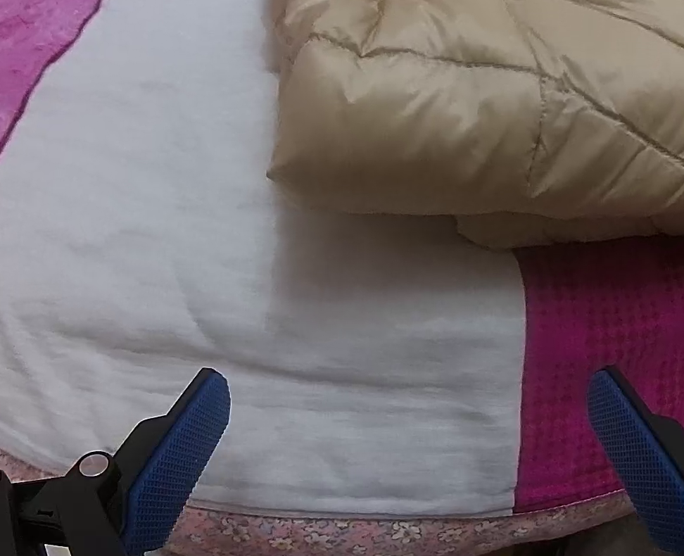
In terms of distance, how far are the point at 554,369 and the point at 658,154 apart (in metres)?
0.084

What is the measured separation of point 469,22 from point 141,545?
0.144 metres

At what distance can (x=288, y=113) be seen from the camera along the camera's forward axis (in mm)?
106

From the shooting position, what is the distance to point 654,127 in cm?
9.5

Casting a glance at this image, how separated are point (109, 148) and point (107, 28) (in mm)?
147

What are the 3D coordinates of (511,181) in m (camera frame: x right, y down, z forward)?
(0.044, -0.025, 0.105)

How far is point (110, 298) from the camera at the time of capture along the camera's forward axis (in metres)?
0.162

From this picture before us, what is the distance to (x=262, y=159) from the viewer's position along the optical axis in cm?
18.4

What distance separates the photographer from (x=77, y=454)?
14.4cm

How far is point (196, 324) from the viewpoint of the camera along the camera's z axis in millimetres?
159

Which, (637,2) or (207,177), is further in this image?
(207,177)

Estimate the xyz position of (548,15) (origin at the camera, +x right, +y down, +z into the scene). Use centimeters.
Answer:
(5.9, -7.8, 10.1)

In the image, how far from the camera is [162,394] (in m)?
0.154

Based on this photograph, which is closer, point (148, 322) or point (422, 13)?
point (422, 13)

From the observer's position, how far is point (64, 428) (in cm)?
14.7

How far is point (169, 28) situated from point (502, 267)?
26.0 centimetres

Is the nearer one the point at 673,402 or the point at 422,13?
the point at 422,13

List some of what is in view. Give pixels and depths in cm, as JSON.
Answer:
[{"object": "folded beige puffer coat", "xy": [524, 61], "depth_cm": 9.7}]
